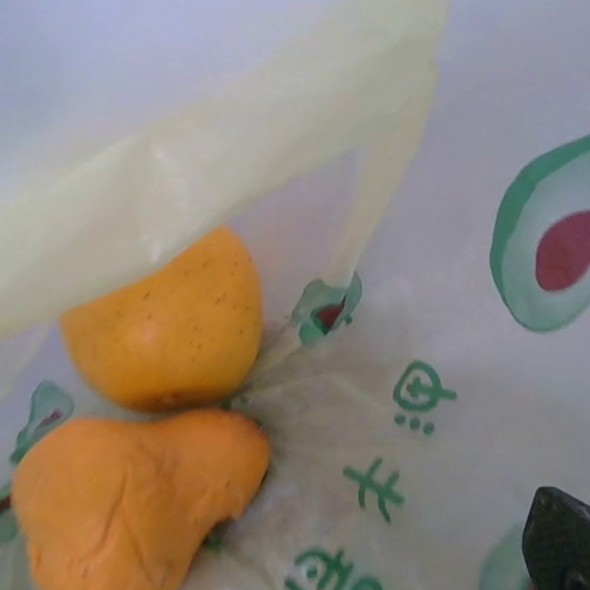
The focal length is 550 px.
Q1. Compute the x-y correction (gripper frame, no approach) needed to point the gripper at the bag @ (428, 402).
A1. right 0.057 m, then down 0.034 m

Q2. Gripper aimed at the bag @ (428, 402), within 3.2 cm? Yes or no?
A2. no

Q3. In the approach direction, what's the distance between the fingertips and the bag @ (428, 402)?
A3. 0.085 m

